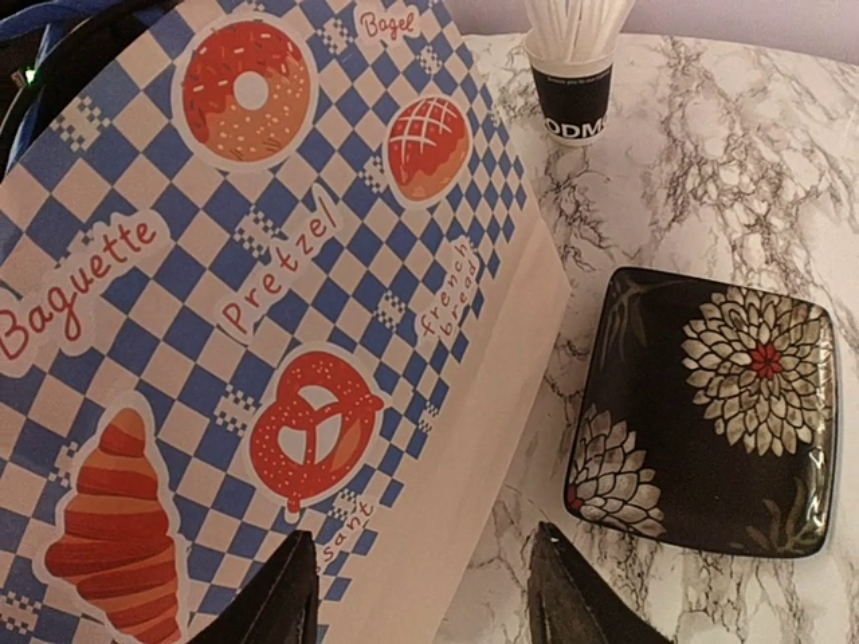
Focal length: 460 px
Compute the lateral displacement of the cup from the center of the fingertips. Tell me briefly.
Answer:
My estimate is 14.1 centimeters to the right.
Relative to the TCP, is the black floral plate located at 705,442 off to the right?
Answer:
Yes
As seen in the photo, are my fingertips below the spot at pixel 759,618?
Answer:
No.
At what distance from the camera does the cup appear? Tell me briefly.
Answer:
About 36.9 centimeters from the camera.
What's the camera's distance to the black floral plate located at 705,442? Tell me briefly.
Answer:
Looks like 26.7 centimeters.
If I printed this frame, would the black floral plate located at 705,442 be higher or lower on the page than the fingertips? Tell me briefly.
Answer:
In the frame, the black floral plate located at 705,442 appears higher than the fingertips.
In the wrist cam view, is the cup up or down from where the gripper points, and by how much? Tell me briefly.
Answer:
Looks like 11.2 centimeters up.
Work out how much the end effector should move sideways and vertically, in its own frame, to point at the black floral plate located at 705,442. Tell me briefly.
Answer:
Shift 19.5 centimeters to the right and 10.5 centimeters down.
